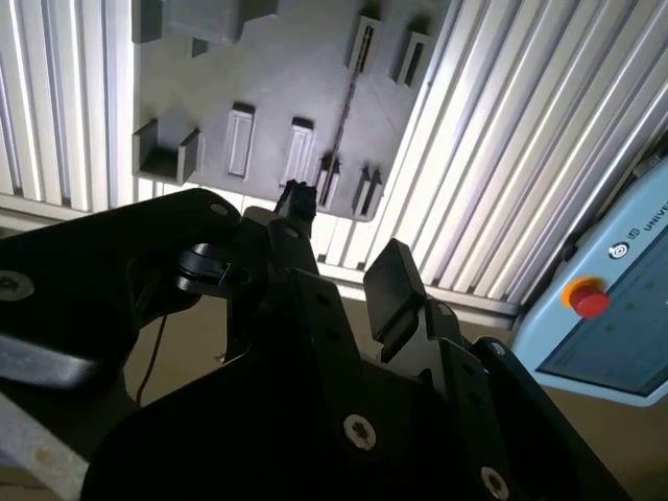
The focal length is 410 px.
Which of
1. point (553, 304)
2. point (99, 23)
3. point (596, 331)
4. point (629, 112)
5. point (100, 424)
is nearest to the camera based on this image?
point (100, 424)

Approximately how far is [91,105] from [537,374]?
0.49m

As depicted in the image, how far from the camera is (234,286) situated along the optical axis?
0.334 ft

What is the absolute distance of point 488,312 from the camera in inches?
17.70

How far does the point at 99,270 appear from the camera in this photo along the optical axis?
74 mm

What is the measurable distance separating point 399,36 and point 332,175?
4.39 inches

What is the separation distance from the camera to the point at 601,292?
0.36m

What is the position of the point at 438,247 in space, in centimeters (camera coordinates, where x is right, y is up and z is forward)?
(10.2, 0.2, 39.9)

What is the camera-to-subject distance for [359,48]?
0.28m

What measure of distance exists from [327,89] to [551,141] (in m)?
0.19

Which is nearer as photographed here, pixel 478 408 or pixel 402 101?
pixel 478 408

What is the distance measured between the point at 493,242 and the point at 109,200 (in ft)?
1.18

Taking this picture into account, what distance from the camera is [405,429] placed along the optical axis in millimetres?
76

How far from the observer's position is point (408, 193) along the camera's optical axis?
368 millimetres

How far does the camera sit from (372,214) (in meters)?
0.35

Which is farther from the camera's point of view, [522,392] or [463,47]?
[463,47]

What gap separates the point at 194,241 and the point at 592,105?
1.158 ft

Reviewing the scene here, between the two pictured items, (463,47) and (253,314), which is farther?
(463,47)

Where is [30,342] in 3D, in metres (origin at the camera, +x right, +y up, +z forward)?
(-0.044, -0.013, 0.059)

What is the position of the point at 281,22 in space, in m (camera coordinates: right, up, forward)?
(-0.036, 0.159, 0.288)

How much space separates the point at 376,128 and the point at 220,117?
0.12 metres

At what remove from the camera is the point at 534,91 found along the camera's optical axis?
0.32m

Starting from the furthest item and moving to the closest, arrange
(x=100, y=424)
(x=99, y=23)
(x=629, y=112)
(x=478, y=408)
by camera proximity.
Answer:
(x=629, y=112) > (x=99, y=23) > (x=478, y=408) > (x=100, y=424)
